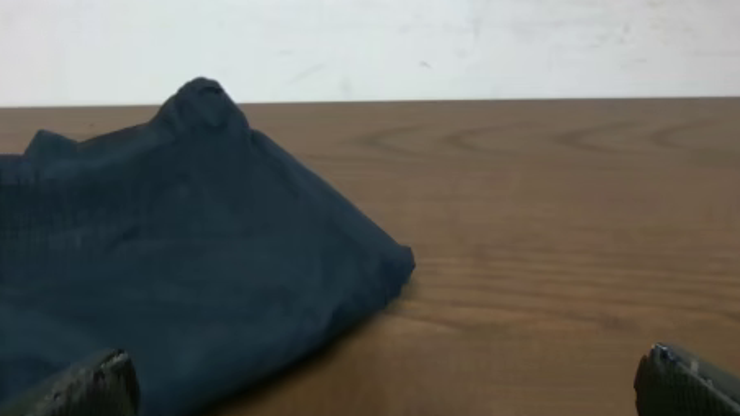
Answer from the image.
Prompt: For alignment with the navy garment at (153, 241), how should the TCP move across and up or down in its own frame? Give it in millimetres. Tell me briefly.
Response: Shift 132mm left and 87mm down.

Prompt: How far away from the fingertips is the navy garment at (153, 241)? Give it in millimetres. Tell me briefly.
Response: The navy garment is 241mm away.

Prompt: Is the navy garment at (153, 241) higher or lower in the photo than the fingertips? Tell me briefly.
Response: In the photo, the navy garment at (153, 241) appears higher than the fingertips.

